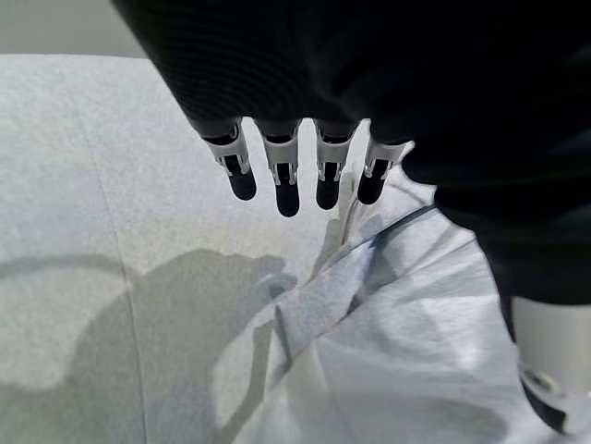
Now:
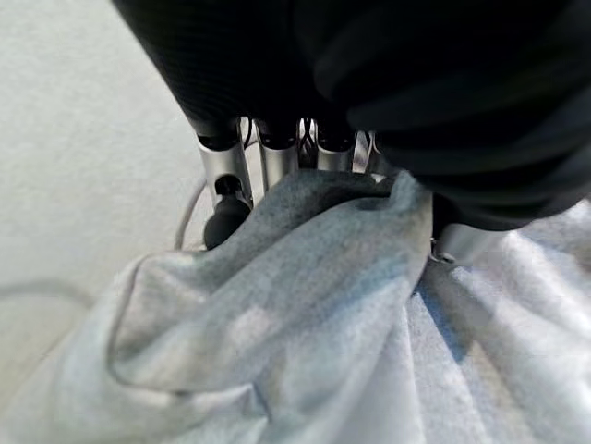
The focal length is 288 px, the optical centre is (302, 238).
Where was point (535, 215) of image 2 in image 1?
on the gripper
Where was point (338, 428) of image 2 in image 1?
out of view
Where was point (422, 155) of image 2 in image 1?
on the gripper
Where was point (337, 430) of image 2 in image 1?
out of view
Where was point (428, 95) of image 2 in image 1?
on the gripper
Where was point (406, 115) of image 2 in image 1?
on the gripper
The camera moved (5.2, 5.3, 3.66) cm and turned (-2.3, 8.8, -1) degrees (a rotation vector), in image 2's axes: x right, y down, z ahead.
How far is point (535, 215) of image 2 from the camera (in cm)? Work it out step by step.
Same point in image 1: it moves with the camera, so can't triangulate
Depth by eye ≈ 6.6 cm
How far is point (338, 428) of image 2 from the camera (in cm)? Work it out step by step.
Same point in image 1: out of view, so can't triangulate
Depth by eye ≈ 9.4 cm
